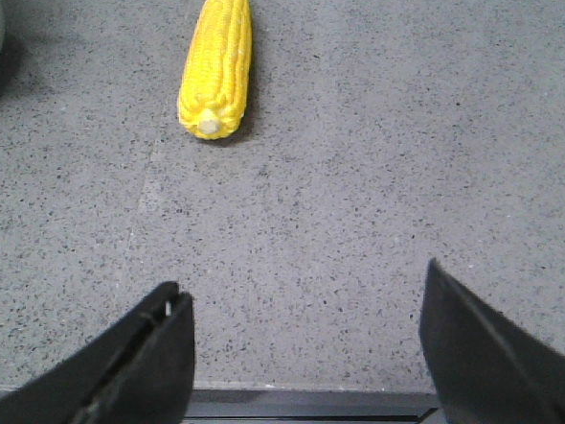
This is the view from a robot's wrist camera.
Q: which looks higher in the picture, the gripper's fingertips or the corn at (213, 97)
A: The corn at (213, 97)
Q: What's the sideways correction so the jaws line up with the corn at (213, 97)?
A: 2.4 inches to the left
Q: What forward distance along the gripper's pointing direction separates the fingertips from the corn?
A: About 8.8 inches
